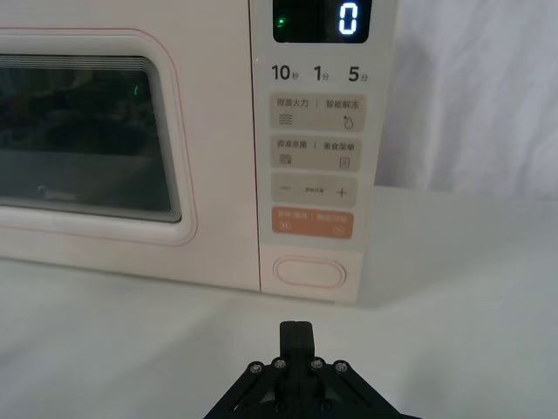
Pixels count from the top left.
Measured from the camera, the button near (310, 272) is 27.4 centimeters away.
